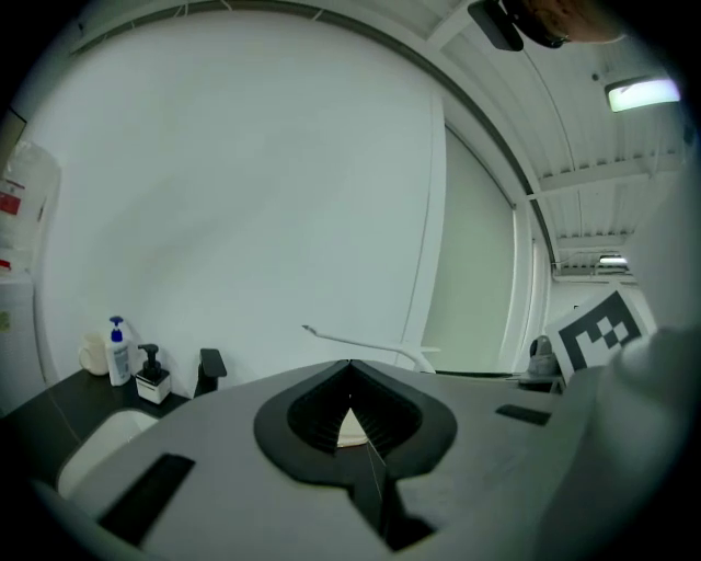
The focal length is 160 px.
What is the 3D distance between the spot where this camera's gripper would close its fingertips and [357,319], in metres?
0.347

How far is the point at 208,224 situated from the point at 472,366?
5.275 feet

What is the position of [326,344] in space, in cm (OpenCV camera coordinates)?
(-6.2, 17.3, 42.1)

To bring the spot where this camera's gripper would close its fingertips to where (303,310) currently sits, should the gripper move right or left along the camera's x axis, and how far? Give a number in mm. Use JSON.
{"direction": "left", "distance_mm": 123}

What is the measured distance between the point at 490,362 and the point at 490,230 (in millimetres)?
1130

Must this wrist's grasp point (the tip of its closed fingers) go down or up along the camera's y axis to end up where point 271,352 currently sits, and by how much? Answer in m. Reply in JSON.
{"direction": "down", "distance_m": 0.126}

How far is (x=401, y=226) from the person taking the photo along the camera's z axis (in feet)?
1.652

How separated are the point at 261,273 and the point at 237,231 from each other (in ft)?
0.378

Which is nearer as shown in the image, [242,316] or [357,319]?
[242,316]

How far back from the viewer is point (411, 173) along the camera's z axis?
524mm

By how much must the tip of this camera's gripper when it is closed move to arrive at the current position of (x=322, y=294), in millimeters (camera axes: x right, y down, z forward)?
(-78, -17, 305)

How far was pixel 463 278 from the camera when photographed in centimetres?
88.2

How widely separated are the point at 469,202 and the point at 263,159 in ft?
4.018

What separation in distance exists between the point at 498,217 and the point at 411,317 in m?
1.503

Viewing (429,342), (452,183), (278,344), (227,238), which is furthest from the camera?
(452,183)

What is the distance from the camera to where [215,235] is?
316 millimetres

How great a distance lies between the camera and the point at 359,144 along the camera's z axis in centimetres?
44.5

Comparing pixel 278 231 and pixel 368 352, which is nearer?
pixel 278 231

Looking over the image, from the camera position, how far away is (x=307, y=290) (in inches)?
15.78

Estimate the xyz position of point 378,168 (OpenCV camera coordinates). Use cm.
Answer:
(9.1, -36.2, 47.1)

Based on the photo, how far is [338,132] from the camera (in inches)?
16.47

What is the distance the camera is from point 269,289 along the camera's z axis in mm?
368

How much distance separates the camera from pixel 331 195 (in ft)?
1.369

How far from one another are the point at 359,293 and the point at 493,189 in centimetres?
175.0

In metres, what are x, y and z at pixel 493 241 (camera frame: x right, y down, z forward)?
(1.166, -0.313, 1.082)

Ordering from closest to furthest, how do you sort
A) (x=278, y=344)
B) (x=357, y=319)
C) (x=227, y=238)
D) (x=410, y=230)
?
(x=227, y=238), (x=278, y=344), (x=357, y=319), (x=410, y=230)

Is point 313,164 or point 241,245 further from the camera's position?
point 313,164
